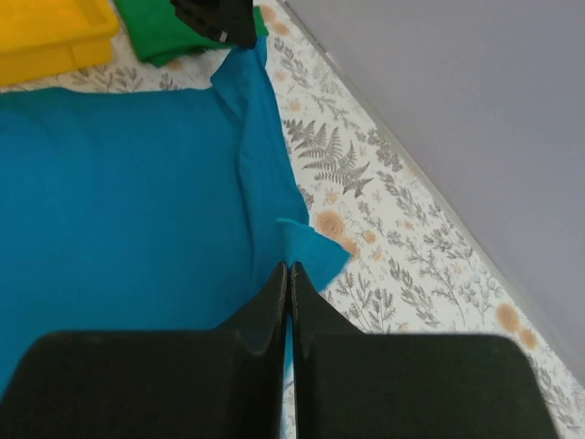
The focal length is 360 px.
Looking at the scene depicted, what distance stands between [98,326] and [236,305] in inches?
5.48

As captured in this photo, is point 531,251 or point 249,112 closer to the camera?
point 249,112

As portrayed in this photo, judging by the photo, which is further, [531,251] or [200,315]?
[531,251]

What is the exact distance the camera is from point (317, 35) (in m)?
0.631

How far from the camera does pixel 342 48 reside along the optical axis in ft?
1.974

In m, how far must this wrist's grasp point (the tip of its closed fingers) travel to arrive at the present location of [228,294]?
0.269

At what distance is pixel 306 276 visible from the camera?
0.410ft

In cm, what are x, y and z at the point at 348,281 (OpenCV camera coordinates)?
(7.1, 7.3, 45.6)

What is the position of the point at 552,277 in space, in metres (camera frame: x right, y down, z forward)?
(0.365, 0.076, 0.499)

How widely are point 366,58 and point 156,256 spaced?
0.442 meters

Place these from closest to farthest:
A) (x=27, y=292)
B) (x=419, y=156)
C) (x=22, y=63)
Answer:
(x=27, y=292) < (x=22, y=63) < (x=419, y=156)

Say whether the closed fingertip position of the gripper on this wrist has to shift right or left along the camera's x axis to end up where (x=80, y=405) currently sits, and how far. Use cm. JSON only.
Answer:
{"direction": "left", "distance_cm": 1.6}

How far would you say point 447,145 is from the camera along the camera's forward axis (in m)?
0.533

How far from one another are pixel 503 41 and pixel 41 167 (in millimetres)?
544

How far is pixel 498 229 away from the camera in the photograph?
1.738ft

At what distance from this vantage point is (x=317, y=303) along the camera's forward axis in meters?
0.098

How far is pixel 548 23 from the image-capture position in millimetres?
375

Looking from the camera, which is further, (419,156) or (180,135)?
(419,156)

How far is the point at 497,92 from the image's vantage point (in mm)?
445

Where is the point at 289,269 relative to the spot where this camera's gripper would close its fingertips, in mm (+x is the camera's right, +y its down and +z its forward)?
(0, -2, -15)

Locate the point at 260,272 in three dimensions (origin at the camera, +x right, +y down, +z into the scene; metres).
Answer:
(-0.038, 0.056, 0.417)

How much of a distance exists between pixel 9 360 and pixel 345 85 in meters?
0.561

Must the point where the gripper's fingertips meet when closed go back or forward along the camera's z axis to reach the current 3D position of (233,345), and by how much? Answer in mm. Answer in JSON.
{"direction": "back", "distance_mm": 111}

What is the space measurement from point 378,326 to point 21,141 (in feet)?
1.531

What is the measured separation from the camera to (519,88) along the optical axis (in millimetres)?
422

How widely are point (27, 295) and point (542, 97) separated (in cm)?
59.0

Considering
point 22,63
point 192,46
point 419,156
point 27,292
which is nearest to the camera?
point 27,292
